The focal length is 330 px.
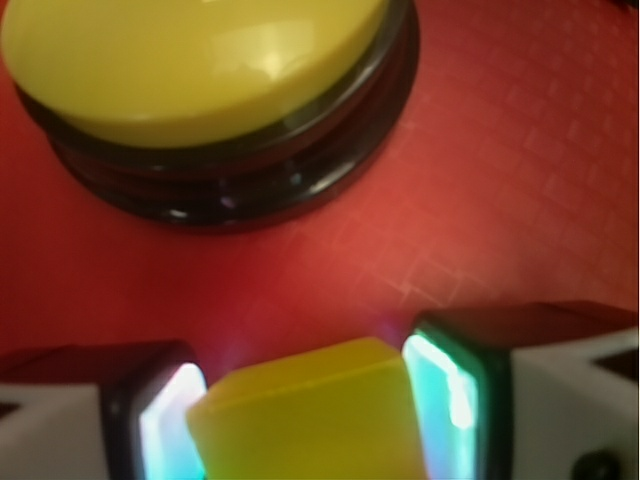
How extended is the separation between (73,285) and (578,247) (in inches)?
4.82

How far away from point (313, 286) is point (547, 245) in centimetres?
5.7

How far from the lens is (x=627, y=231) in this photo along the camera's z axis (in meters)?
0.076

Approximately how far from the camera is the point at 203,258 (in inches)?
3.01

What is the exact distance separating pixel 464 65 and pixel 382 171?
39mm

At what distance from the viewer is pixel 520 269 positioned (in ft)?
0.246

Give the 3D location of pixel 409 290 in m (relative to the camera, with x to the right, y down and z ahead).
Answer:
(0.024, 0.010, 0.075)

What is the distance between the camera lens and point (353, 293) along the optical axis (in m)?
0.075

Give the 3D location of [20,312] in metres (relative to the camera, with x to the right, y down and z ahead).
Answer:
(-0.069, 0.017, 0.075)

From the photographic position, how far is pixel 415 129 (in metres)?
0.081

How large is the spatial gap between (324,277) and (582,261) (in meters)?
0.063

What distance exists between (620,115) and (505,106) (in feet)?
0.120

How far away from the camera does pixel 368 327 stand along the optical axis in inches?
2.89

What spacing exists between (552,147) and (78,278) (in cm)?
12.3

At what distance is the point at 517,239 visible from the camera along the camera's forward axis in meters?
0.076

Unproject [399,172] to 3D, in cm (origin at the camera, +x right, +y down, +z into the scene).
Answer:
(2.3, -1.7, 7.9)

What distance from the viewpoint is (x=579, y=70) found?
3.32 inches

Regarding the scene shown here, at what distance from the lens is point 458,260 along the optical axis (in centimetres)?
7.6
